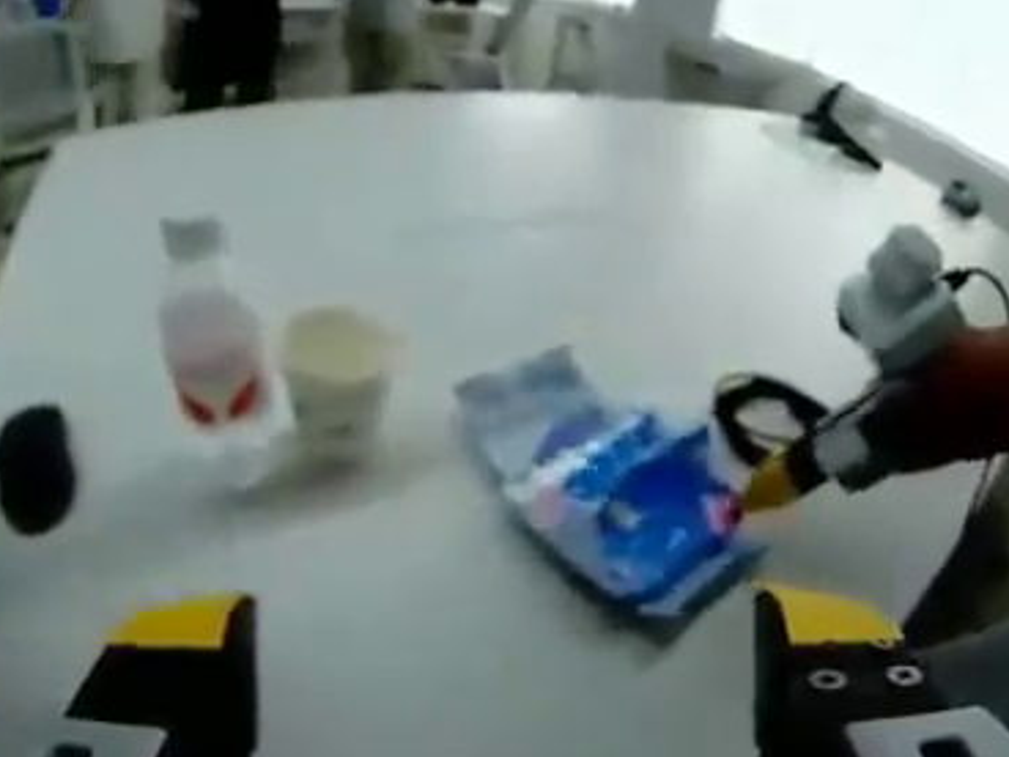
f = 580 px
From the viewpoint of this photo, the blue tissue pack is 0.349 meters away.
From one end to the other, the paper cup is roughly 0.093 meters.
